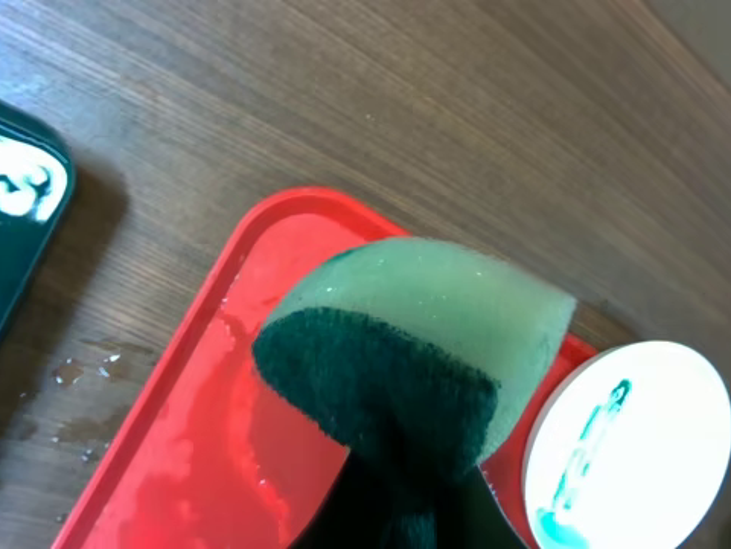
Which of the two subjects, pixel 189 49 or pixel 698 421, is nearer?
pixel 189 49

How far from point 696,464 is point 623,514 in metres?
0.072

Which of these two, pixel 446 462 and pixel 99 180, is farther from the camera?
pixel 99 180

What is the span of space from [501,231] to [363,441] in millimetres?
287

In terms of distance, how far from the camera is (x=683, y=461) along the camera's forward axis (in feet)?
1.213

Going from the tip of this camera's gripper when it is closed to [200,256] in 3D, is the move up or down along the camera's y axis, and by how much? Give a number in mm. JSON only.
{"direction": "up", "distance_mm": 44}

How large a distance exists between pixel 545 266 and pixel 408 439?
31.0cm

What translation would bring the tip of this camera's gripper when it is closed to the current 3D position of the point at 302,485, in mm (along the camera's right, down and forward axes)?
(-46, 94, 209)

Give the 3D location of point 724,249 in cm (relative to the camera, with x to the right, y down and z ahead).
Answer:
(31.3, -2.2, 40.0)

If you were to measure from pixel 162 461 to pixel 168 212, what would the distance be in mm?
136

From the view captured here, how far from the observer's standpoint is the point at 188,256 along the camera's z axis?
0.924ft

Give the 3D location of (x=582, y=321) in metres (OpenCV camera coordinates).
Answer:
(0.164, 0.035, 0.359)

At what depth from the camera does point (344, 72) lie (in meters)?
0.301

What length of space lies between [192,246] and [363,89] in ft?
0.450

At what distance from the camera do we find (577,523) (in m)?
0.360

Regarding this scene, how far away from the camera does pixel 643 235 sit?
373mm

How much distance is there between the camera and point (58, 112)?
262 millimetres

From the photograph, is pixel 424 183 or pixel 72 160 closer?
pixel 72 160

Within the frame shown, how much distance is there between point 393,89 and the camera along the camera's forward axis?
310mm

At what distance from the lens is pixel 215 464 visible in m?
0.289

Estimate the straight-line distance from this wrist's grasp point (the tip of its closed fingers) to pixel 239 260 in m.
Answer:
0.208

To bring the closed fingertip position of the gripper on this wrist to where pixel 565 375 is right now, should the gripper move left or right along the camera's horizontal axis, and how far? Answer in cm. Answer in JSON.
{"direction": "right", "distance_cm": 14.0}

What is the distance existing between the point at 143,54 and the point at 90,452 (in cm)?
21.1

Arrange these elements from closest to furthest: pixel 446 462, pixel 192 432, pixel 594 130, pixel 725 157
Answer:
1. pixel 446 462
2. pixel 192 432
3. pixel 594 130
4. pixel 725 157

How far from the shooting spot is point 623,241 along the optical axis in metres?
0.368

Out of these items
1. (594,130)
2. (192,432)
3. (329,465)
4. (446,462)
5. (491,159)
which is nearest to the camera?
(446,462)

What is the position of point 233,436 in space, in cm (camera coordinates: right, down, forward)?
(-7.5, 9.3, 29.1)
